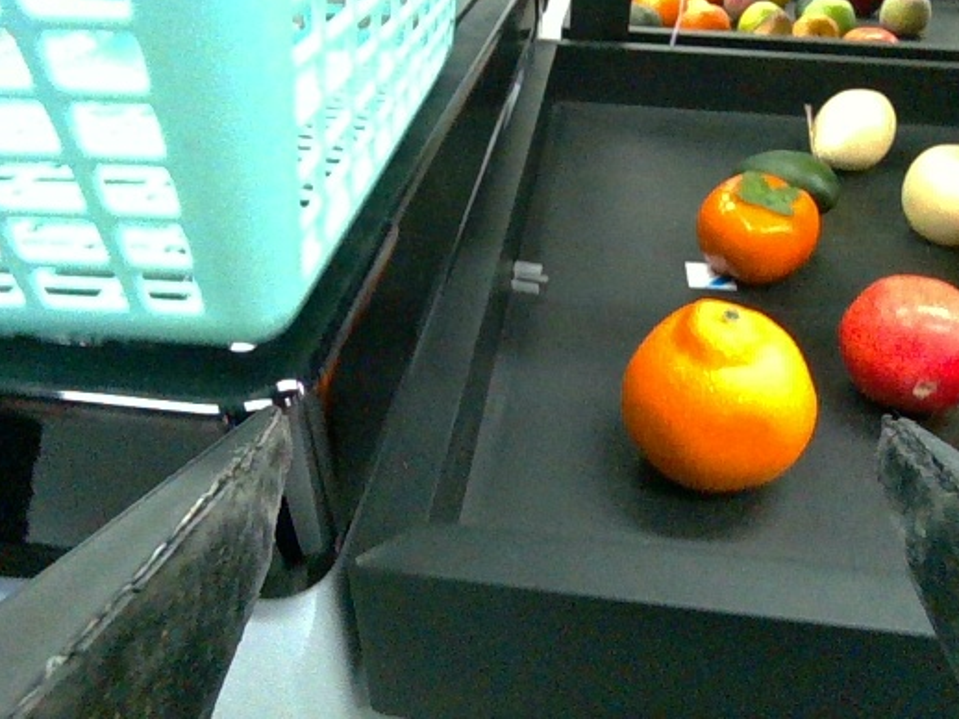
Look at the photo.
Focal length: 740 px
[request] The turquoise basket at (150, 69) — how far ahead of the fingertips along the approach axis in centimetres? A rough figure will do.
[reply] 7 cm
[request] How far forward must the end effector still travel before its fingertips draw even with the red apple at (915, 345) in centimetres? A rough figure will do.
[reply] 25 cm
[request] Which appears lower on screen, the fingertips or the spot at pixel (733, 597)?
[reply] the spot at pixel (733, 597)
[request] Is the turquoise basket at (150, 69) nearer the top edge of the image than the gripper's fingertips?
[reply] yes
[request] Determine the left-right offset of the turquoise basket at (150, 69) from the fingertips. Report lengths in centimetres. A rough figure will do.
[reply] 8 cm left
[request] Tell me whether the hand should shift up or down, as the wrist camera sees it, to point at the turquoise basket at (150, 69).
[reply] up
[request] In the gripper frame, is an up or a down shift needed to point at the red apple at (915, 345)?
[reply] down
